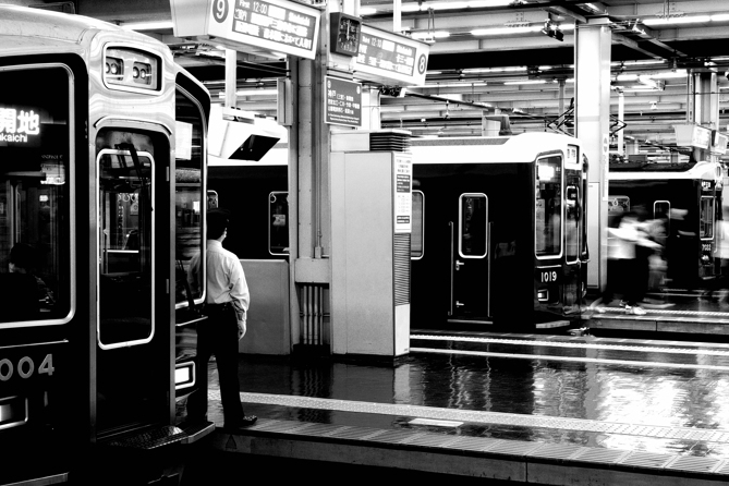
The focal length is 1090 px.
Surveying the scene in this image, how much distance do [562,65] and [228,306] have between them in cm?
1894

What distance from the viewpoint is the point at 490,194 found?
15.7m

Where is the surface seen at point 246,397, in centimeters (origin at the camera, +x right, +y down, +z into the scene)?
(-107, 140, 989)

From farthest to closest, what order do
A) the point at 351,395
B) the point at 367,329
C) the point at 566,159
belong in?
the point at 566,159
the point at 367,329
the point at 351,395

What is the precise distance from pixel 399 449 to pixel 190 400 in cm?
162

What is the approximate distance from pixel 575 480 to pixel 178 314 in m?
3.12

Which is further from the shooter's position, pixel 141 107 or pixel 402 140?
pixel 402 140

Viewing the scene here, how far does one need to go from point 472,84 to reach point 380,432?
23340 mm

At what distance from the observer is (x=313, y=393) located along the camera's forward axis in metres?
10.0

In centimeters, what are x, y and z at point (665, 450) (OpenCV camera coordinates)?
(208, 144, 750)

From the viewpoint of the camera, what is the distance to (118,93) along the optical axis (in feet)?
23.6

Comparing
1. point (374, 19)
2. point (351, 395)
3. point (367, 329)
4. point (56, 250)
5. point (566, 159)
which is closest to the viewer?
point (56, 250)

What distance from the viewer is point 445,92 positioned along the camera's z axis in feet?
111

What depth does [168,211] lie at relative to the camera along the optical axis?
764 cm

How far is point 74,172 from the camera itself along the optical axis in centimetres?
693

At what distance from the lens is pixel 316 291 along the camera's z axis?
1230 centimetres

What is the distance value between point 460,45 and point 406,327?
13405mm

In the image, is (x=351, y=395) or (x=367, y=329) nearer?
(x=351, y=395)

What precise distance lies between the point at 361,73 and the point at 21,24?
19.6 feet

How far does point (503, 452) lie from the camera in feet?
24.2

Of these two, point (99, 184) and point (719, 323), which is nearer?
point (99, 184)

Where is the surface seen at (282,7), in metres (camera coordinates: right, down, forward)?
(-0.80, -2.31, 10.75)

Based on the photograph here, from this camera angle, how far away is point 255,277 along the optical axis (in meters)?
12.5
